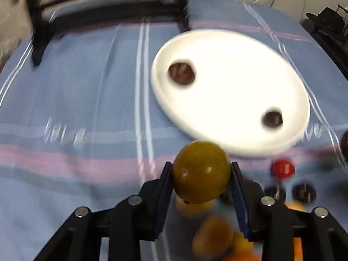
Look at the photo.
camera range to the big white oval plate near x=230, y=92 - 11.2 inches.
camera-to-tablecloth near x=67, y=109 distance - 8.4 inches.
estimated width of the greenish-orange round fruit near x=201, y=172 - 1.4 inches.
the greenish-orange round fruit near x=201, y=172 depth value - 4.0 inches.
